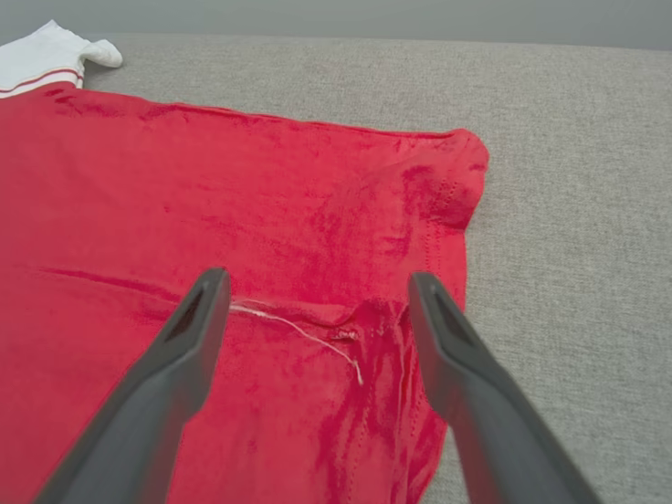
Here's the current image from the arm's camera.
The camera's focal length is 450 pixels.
Q1. What's the range from the camera to the spot at pixel [28, 45] (cm)? Round it. Tell me briefly.
A1. From the lens, the spot at pixel [28, 45] is about 35 centimetres away.

Q2. Range to the spot at pixel [361, 287] (cm)? Round it. Tell me briefly.
A2. The depth of the spot at pixel [361, 287] is 19 centimetres.

Q3. From where the camera sits, does the spot at pixel [340, 172] lie nearer than the spot at pixel [25, 45]? True or false?
A3. true

Q4. camera to the spot at pixel [346, 191] distance pls
I need it in cm. Round it. Tell me briefly.
A4. Relative to the camera, the spot at pixel [346, 191] sits at a depth of 22 centimetres.

